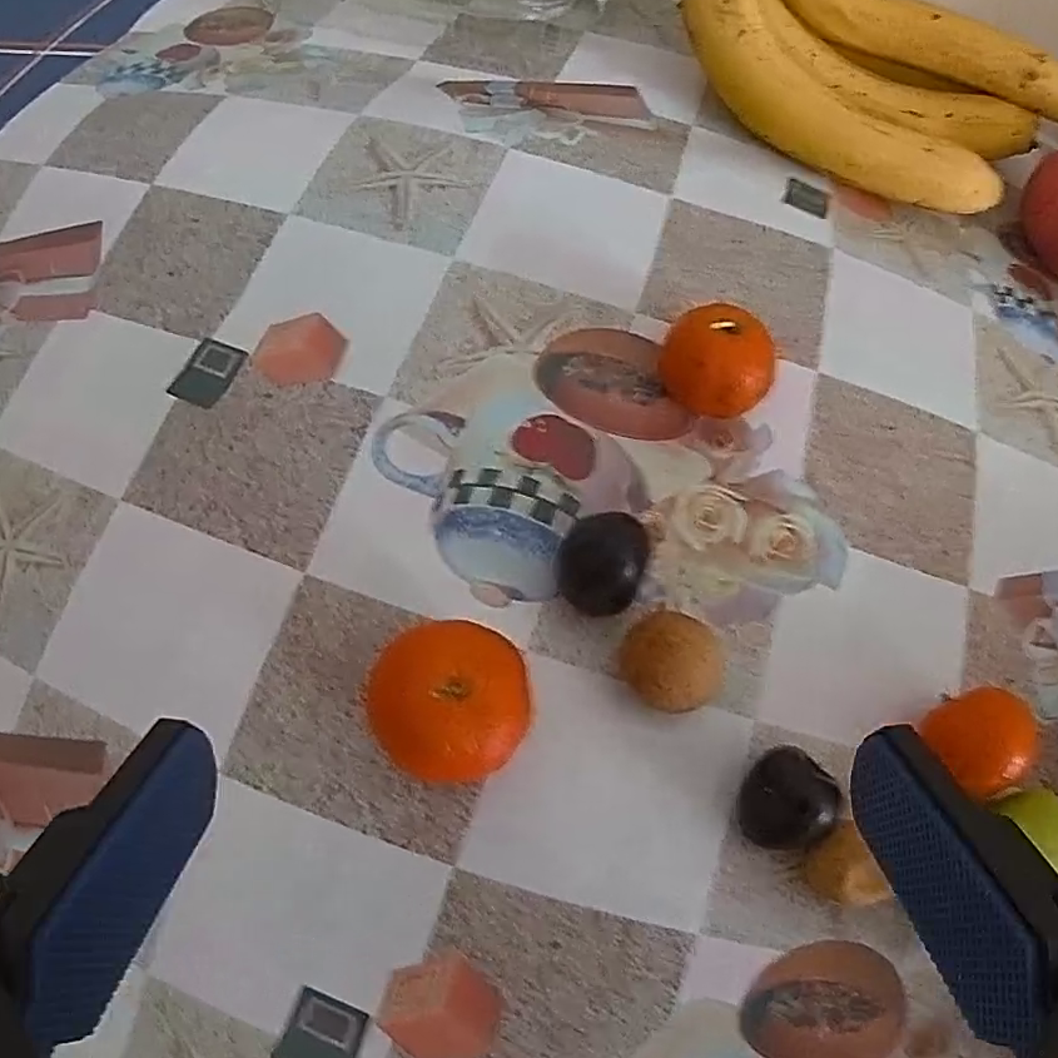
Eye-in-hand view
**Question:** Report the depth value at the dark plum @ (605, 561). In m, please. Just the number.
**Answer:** 0.193

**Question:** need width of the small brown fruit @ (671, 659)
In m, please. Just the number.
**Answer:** 0.028

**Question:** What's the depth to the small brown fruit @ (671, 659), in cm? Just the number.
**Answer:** 18.3

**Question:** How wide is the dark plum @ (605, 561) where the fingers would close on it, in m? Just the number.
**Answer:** 0.025

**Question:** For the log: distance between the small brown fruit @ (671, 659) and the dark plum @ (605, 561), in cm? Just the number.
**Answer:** 3.0

